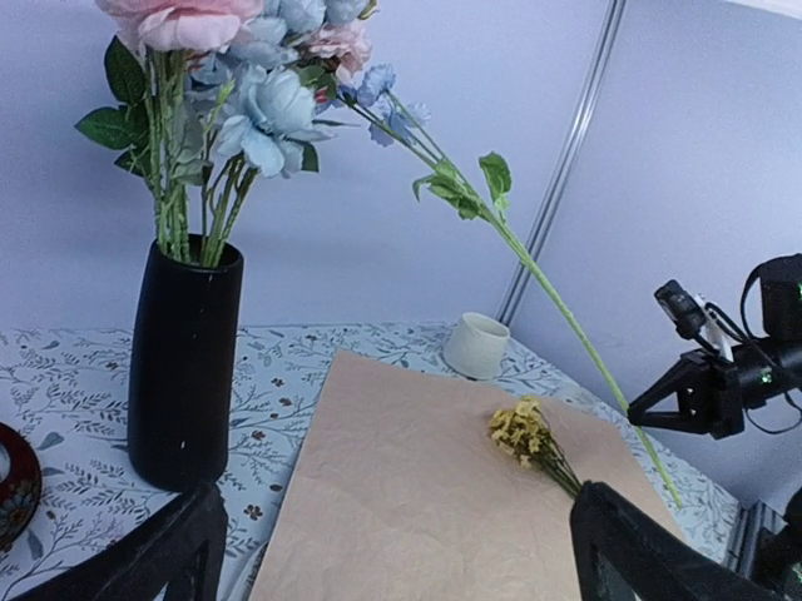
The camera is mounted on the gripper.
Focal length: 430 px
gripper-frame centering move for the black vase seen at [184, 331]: left 14.6 centimetres; down 4.9 centimetres
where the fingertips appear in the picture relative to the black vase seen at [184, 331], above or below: below
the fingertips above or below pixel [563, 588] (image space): above
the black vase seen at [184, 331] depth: 26.6 centimetres
